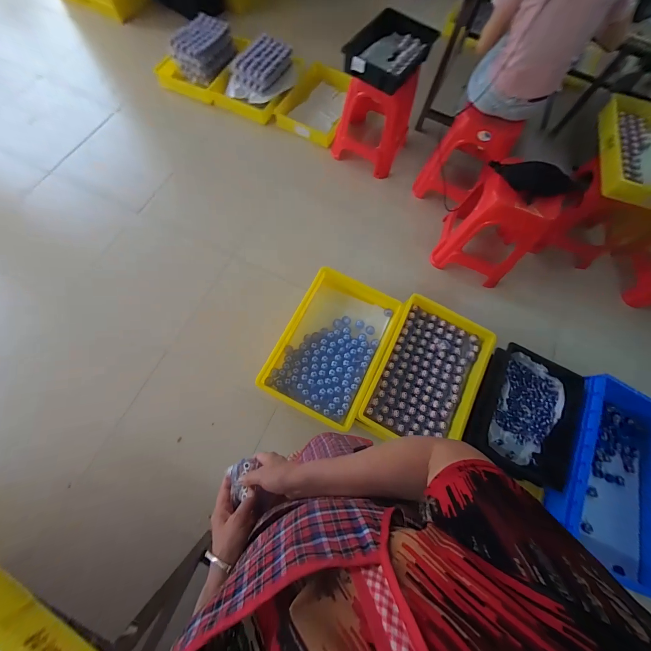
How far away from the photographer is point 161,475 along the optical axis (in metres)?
1.394

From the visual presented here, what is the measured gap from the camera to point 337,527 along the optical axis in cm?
24.5

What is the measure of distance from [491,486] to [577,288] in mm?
1959

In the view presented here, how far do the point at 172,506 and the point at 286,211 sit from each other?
178.4 cm

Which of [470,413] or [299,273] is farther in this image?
[299,273]

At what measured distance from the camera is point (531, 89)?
46.55 inches

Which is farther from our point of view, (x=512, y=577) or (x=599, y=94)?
(x=599, y=94)

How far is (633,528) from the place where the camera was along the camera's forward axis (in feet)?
3.323

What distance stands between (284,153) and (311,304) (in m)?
1.169

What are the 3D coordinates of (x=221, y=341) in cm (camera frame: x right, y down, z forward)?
(-63.5, 9.7, 172.1)

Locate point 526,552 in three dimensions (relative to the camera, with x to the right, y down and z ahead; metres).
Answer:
(0.126, 0.142, 0.176)

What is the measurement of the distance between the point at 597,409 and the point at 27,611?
1634 mm

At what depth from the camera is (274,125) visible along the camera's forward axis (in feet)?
6.111

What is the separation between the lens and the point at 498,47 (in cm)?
118.8

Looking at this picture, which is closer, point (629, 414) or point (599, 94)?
point (629, 414)

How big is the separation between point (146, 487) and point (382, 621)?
1.587 metres

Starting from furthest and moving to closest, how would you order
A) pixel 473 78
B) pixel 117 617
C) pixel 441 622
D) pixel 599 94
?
pixel 599 94, pixel 473 78, pixel 117 617, pixel 441 622

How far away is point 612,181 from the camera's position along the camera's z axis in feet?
3.926

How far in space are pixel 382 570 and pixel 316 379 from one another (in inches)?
39.01

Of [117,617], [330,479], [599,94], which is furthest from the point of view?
[599,94]

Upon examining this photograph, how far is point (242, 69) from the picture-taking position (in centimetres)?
176.9

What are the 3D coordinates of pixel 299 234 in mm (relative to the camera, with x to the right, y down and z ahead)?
(-177, -625, 1926)

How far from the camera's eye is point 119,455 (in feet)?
4.214
